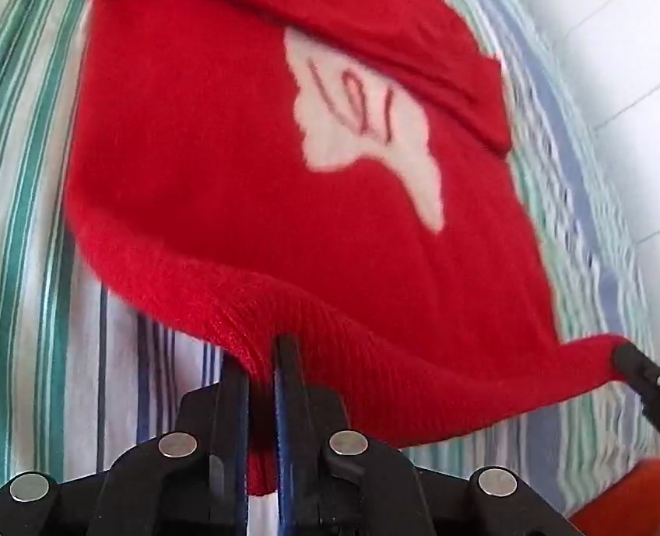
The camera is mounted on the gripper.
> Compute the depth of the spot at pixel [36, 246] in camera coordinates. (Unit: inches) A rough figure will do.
6 inches
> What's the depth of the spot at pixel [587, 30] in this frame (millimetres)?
1287 millimetres
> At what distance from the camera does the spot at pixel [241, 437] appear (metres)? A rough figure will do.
0.08 metres
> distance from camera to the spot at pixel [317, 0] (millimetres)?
300 millimetres
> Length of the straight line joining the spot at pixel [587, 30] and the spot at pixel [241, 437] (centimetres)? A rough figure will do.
169 centimetres
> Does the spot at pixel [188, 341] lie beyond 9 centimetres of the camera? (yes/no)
yes
